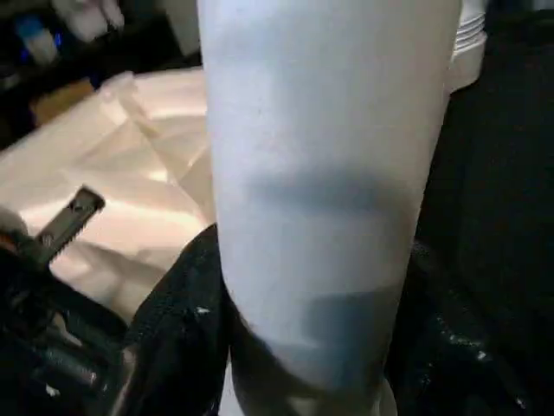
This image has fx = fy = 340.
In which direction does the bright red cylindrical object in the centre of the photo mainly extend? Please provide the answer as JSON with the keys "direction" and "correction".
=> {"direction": "roughly vertical", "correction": "The cylindrical object in the centre is white, not bright red."}
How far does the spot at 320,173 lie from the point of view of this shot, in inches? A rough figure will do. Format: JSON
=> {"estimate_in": 2}
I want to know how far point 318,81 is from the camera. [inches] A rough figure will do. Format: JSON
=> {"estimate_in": 2}
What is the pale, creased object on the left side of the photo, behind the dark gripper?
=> A crumpled sheet or bag
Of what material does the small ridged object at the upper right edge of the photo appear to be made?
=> It appears to be made of plastic.
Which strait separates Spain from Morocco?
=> The Strait of Gibraltar separates Spain from Morocco.
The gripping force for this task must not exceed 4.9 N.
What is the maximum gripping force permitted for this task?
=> The maximum permitted gripping force is 4.9 N.
